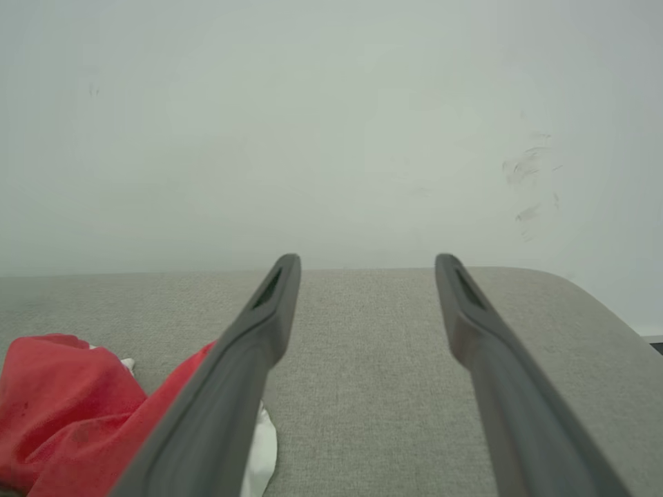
1. Nearer to camera: the spot at pixel (163, 48), or the garment seen at (60, 386)?
The garment seen at (60, 386), by the look of it.
2. Could you check which is nearer to the camera, the spot at pixel (304, 183) or the spot at pixel (264, 466)?
Closer: the spot at pixel (264, 466)
3. Depth estimate for the spot at pixel (447, 69), please. A rough figure will do.
Somewhere near 52 centimeters.
4. I'd like the distance from the camera to the spot at pixel (286, 141). A rough figure will do.
That's 58 centimeters.
5. Give me the range from the camera to the spot at pixel (117, 119). A rough figure will do.
Approximately 59 centimeters.
